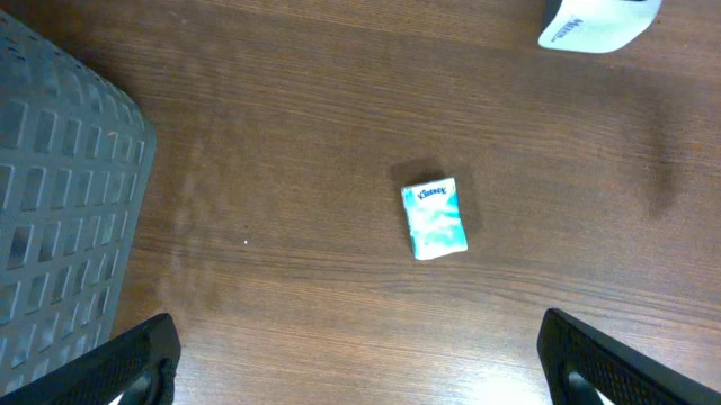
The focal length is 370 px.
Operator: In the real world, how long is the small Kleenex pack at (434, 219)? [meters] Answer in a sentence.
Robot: The estimated length of the small Kleenex pack at (434, 219) is 0.074 m.
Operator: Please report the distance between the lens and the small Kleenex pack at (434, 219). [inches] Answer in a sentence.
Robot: From the lens, the small Kleenex pack at (434, 219) is about 14.2 in away.
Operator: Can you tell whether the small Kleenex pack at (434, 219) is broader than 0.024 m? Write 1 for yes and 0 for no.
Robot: 1
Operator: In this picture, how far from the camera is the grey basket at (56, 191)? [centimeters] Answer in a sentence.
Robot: The grey basket at (56, 191) has a depth from the camera of 24.0 cm.
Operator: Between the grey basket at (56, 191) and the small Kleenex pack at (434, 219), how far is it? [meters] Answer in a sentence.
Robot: The actual distance between the small Kleenex pack at (434, 219) and the grey basket at (56, 191) is close to 0.301 m.
